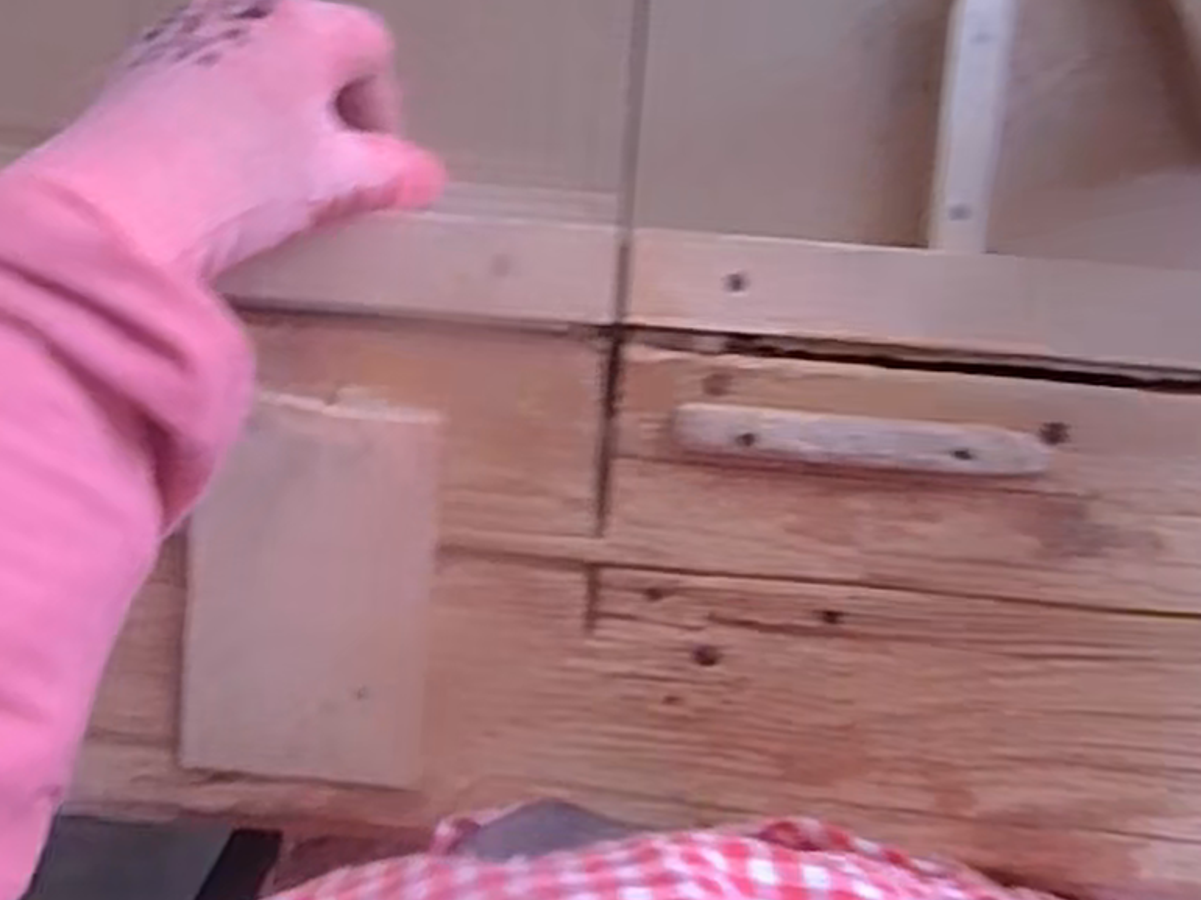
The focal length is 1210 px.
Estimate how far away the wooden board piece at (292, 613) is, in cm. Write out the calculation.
Opposite edges: (321, 399), (295, 780)
Real size: about 12.8 cm
Apparent size = sqrt((321 - 295)^2 + (780 - 399)^2) = 382 px
Depth = focal length * real size / apparent size = 1210 * 12.8 / 382 = 40.5 cm
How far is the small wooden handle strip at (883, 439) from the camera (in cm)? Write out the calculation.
Opposite edges: (671, 427), (1051, 458)
Real size: about 12.2 cm
Apparent size = sqrt((1051 - 671)^2 + (458 - 427)^2) = 381 px
Depth = focal length * real size / apparent size = 1210 * 12.2 / 381 = 38.7 cm
